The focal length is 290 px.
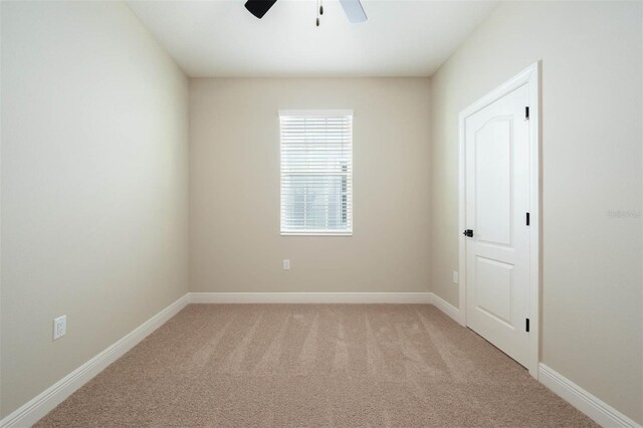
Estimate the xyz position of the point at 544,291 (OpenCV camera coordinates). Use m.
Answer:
(1.49, 0.52, 1.95)

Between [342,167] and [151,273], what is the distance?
242 cm

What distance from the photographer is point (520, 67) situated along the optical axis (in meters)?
2.14

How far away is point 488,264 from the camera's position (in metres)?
2.58

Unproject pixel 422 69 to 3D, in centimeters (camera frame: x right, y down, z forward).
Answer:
(121, -172, 349)

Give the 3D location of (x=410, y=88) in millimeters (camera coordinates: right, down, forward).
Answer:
(1115, -1569, 3672)

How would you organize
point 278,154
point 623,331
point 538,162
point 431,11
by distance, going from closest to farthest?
point 623,331 → point 538,162 → point 431,11 → point 278,154

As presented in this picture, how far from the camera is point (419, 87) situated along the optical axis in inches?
145

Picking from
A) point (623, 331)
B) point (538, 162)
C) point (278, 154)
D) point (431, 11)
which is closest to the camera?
point (623, 331)

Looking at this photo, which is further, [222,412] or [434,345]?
[434,345]

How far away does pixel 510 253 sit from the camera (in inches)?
89.9

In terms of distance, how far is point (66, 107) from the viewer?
71.7 inches

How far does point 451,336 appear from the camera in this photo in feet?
8.88

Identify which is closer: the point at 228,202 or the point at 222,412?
the point at 222,412

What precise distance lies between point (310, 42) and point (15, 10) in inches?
84.3

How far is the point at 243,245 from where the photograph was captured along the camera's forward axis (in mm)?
3693

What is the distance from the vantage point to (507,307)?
7.63 ft

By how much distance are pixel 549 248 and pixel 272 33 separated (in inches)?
113

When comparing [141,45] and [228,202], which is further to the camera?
[228,202]

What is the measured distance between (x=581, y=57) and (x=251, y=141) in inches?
121

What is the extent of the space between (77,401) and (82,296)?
24.5 inches

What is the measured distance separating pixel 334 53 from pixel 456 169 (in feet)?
5.88

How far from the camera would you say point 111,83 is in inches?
87.7
